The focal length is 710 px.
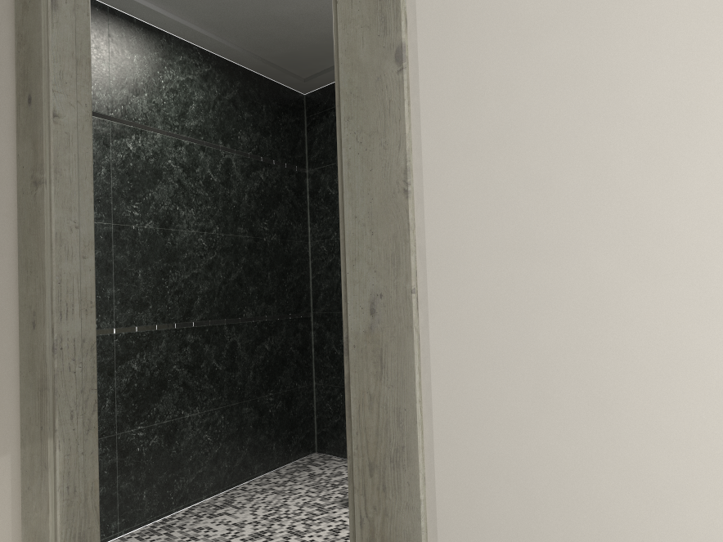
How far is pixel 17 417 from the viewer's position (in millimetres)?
2484

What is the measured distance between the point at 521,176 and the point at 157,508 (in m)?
3.45

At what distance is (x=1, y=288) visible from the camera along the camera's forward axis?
8.36 ft

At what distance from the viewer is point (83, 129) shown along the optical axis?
2.49 metres

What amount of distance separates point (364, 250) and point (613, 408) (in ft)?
2.11

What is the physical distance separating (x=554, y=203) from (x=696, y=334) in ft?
1.25

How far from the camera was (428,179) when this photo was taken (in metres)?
1.55

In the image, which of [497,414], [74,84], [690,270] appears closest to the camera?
[690,270]

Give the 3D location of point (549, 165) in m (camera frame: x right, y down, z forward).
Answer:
(0.38, -0.22, 1.43)

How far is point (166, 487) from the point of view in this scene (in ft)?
14.0

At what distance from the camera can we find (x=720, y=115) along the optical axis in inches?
50.2

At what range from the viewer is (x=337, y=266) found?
5423mm

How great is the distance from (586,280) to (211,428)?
3635mm

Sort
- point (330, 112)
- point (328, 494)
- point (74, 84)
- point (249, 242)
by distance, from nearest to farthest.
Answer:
1. point (74, 84)
2. point (328, 494)
3. point (249, 242)
4. point (330, 112)

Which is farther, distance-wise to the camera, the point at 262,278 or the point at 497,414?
the point at 262,278

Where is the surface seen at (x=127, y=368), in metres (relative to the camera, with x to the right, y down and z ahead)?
(-1.23, 0.52, 4.07)

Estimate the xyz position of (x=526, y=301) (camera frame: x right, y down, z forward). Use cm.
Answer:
(34, 6, 145)

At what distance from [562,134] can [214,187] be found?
3.60 m

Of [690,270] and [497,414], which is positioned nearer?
[690,270]

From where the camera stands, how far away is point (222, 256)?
4790 mm

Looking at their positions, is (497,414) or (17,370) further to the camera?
(17,370)

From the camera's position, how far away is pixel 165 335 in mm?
4321

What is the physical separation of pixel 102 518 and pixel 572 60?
3444 mm
